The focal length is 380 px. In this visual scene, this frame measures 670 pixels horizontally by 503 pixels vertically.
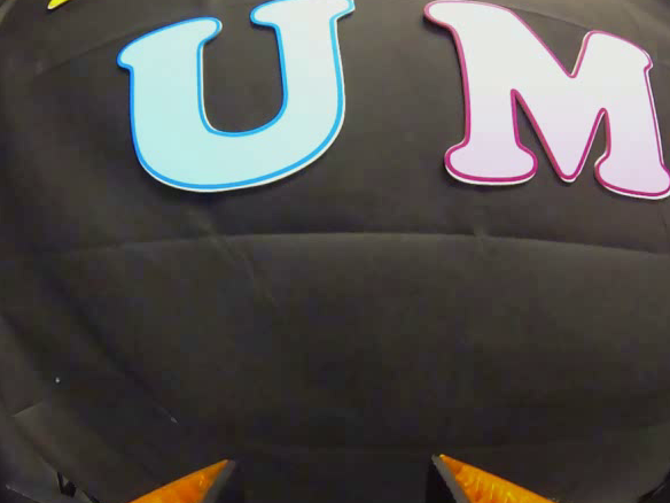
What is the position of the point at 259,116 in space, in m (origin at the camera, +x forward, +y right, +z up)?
(0.213, -0.044, 0.096)

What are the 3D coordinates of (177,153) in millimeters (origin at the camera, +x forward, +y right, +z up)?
(223, -100, 77)

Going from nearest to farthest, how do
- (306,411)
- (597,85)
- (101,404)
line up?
(597,85) → (306,411) → (101,404)

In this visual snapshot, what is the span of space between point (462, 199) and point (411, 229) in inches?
1.43

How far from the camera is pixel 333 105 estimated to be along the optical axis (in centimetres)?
20.6

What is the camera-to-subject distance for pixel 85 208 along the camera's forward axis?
23.8 centimetres

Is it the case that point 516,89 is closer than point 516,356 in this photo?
Yes

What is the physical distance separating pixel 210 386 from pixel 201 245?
123mm

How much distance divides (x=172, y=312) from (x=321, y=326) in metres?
0.108

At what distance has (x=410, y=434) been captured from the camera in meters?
0.245

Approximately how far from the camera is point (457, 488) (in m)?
0.100

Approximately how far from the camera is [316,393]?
245 mm

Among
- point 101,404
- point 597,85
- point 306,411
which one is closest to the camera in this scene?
point 597,85

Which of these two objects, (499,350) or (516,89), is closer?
(516,89)

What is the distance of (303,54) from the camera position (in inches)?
7.90

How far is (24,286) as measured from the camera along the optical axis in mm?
258

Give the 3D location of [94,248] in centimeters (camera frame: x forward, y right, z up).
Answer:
(24.4, -18.0, 1.1)

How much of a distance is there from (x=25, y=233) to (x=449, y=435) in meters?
0.404

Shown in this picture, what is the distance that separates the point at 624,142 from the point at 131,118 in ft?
1.061

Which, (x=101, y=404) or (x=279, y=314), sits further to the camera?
(x=101, y=404)

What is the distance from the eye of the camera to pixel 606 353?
0.211 meters

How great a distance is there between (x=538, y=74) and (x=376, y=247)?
6.58 inches

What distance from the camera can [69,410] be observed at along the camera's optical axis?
0.281 meters
